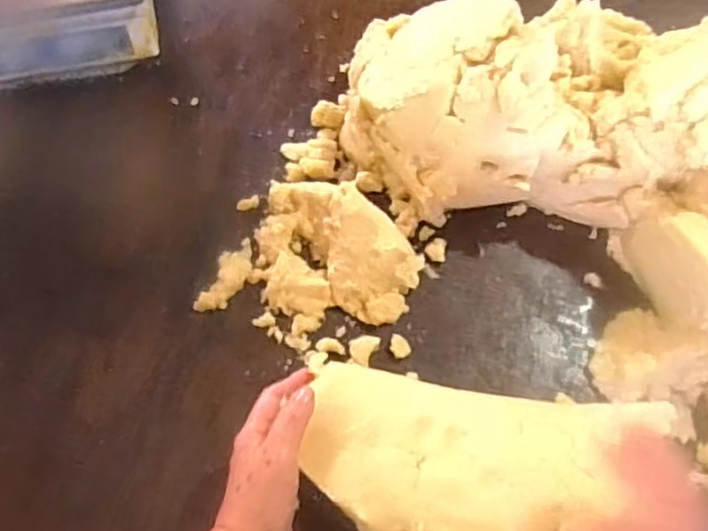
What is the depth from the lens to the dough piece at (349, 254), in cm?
66.9
